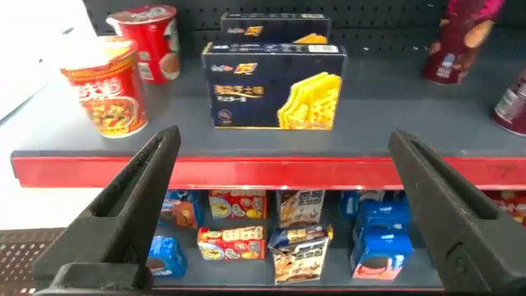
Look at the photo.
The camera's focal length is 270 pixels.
true width of the blue cracker box @ (274, 81): 4.0 inches
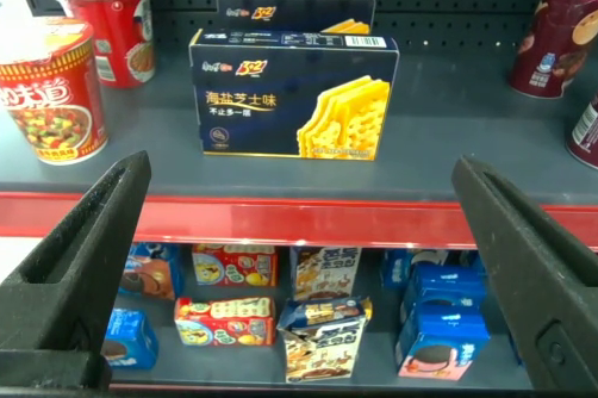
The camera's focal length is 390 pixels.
true width of the navy cracker box @ (292, 88): 4.0 inches
